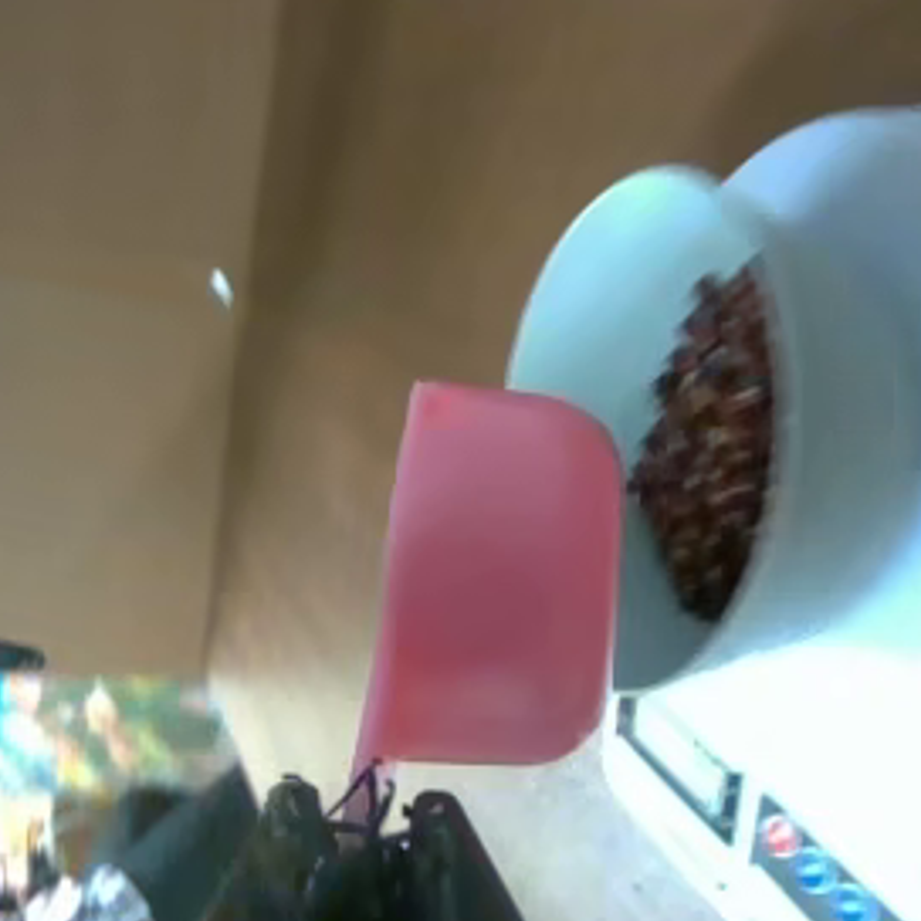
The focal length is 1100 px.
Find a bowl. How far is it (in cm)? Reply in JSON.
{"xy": [661, 235], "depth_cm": 27.7}
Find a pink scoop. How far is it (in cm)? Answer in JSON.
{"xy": [506, 506], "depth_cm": 10.6}
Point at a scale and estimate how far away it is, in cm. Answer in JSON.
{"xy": [851, 733], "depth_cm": 26.4}
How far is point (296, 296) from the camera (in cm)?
87.3
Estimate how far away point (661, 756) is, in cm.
34.4
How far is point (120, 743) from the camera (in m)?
2.894
